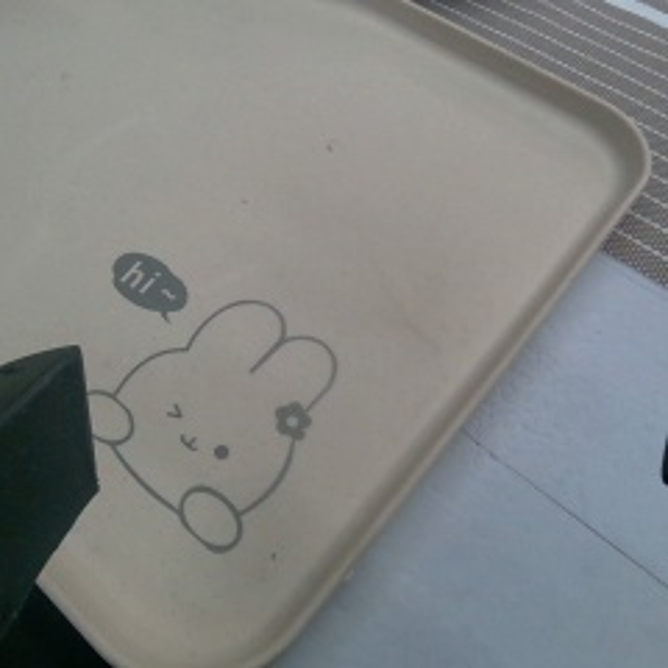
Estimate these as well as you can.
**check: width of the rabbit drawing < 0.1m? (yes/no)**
yes

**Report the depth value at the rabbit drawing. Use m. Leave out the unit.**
0.189

